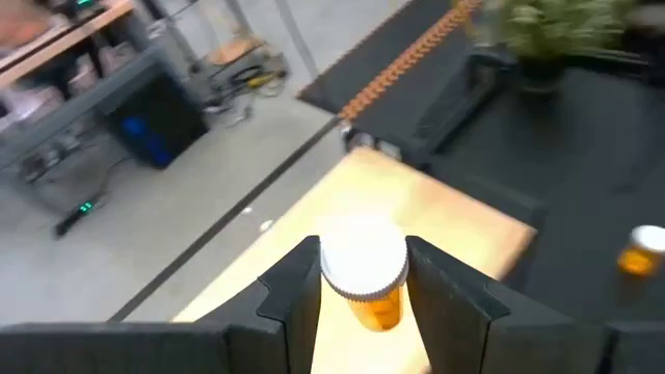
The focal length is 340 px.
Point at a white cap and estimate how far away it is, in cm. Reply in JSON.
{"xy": [364, 243], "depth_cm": 9.6}
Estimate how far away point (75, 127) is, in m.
2.21
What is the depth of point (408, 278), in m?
0.10
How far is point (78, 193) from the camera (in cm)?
229.8
